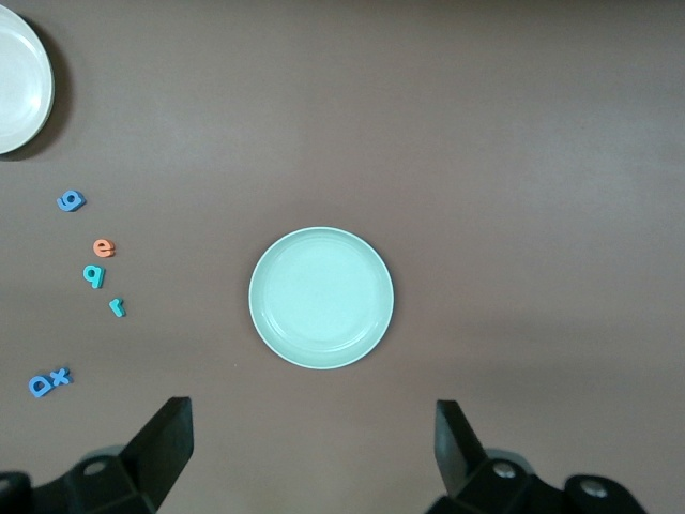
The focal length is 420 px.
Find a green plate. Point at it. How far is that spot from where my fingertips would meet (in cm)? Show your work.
Where the fingertips would meet: pixel (317, 409), depth ≈ 16.4 cm
Green plate: pixel (322, 299), depth ≈ 58.9 cm
Forward = object depth − fingertip depth = 58.9 − 16.4 = 42.5 cm
Right of the fingertips ≈ -2.1 cm
Down from the fingertips ≈ -0.2 cm
Straight-line distance = √(forward² + right² + down²) = √(42.5² + (-2.1)² + (-0.2)²) = 42.6 cm
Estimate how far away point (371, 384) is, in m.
0.606
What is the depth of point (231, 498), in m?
0.636
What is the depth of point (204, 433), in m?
0.625
